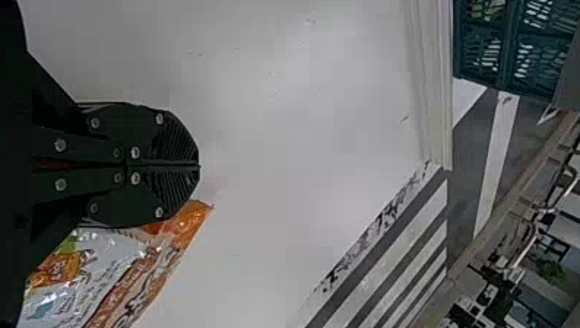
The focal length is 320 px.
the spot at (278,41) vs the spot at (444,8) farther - The spot at (444,8).
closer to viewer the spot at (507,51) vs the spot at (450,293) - The spot at (507,51).
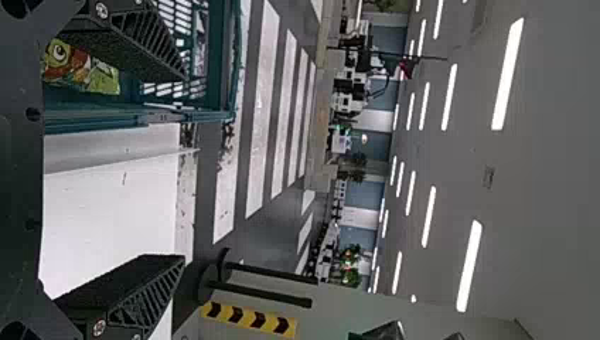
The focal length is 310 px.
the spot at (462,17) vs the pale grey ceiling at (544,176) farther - The spot at (462,17).
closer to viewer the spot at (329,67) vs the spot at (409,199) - The spot at (329,67).
